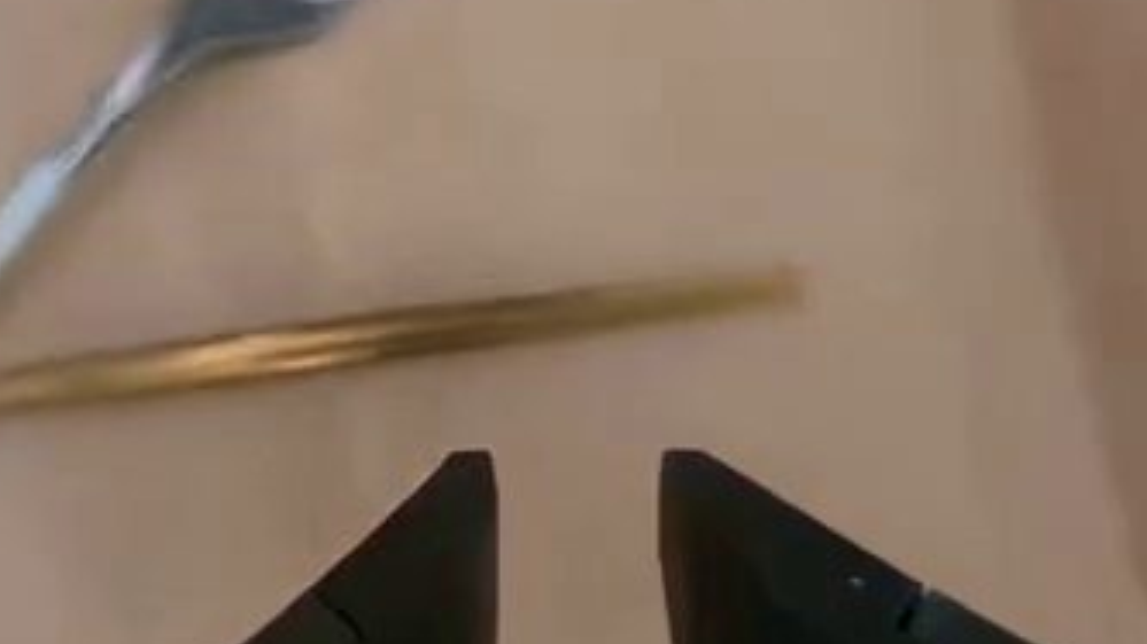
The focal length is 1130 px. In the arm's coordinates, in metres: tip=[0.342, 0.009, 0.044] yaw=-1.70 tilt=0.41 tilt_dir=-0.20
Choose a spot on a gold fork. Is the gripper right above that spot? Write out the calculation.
Gold fork: pixel (256, 349)
Going straight down, the gripper lands at: (554, 445)
Error right in the image ≈ -0.043 m
Error up in the image ≈ 0.014 m
Image right, in the arm's axes = (cos(yaw), sin(yaw)) = (cos(-1.70), sin(-1.70)) = (-0.129, -0.992)
Image up, in the arm's axes = (-sin(yaw), cos(yaw)) = (0.992, -0.129)
Move = error right × image right + error up × image up = -0.043 × (-0.129, -0.992) + 0.014 × (0.992, -0.129) = (0.019, 0.041) m
New position = tip + move = (0.342, 0.009) + (0.019, 0.041) = (0.361, 0.050) m
Length of the move = √(0.019² + 0.041²) = 0.045 m
Lined up (within 0.02 m)? 0.045 ≥ 0.02, so no
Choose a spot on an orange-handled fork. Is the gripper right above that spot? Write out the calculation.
Orange-handled fork: pixel (15, 222)
Going straight down, the gripper lands at: (554, 445)
Error right in the image ≈ -0.078 m
Error up in the image ≈ 0.031 m
Image right, in the arm's axes = (cos(yaw), sin(yaw)) = (cos(-1.70), sin(-1.70)) = (-0.129, -0.992)
Image up, in the arm's axes = (-sin(yaw), cos(yaw)) = (0.992, -0.129)
Move = error right × image right + error up × image up = -0.078 × (-0.129, -0.992) + 0.031 × (0.992, -0.129) = (0.041, 0.073) m
New position = tip + move = (0.342, 0.009) + (0.041, 0.073) = (0.383, 0.082) m
Length of the move = √(0.041² + 0.073²) = 0.084 m
Lined up (within 0.02 m)? 0.084 ≥ 0.02, so no
